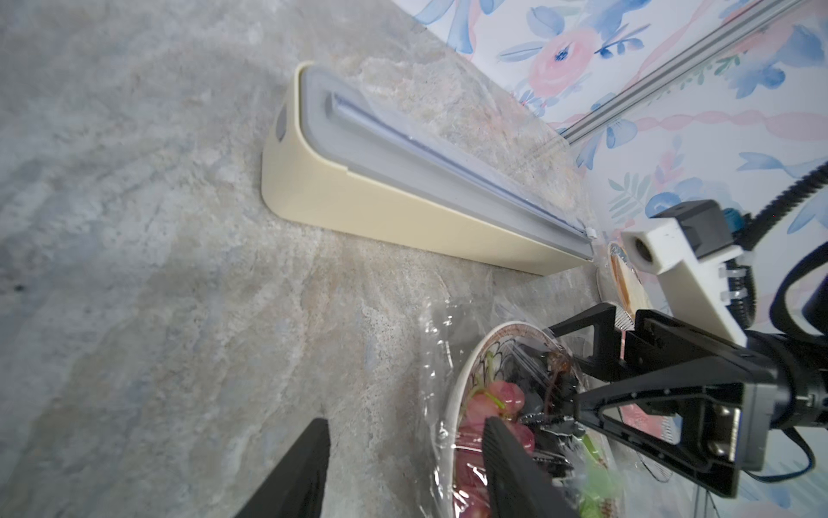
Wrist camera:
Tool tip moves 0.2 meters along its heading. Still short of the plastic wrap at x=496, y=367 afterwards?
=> No.
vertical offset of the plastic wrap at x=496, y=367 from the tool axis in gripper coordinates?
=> The up/down offset of the plastic wrap at x=496, y=367 from the tool axis, in the end effector's frame, is 0.067 meters down.
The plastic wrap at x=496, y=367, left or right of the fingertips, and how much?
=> 0.062 meters right to line up with the plastic wrap at x=496, y=367.
